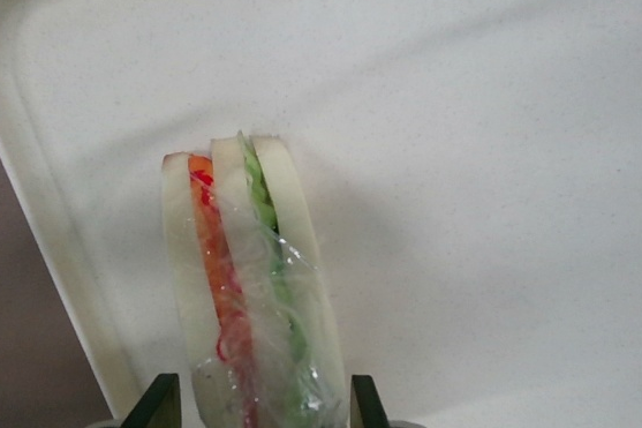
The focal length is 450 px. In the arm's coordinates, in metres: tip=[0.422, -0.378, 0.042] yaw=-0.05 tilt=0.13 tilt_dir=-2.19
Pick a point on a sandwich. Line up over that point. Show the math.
Sandwich: pixel (251, 347)
Where the gripper would land: (267, 392)
Error right in the image ≈ -0.002 m
Error up in the image ≈ 0.028 m
Image right, in the arm's axes = (cos(yaw), sin(yaw)) = (cos(-0.05), sin(-0.05)) = (0.999, -0.050)
Image up, in the arm's axes = (-sin(yaw), cos(yaw)) = (0.050, 0.999)
Move = error right × image right + error up × image up = -0.002 × (0.999, -0.050) + 0.028 × (0.050, 0.999) = (-0.001, 0.028) m
Target = tip + move = (0.422, -0.378) + (-0.001, 0.028) = (0.421, -0.350) m
Distance to move = √((-0.001)² + 0.028²) = 0.028 m
Lined up before moving (within 0.02 m)? 0.028 ≥ 0.02, so no
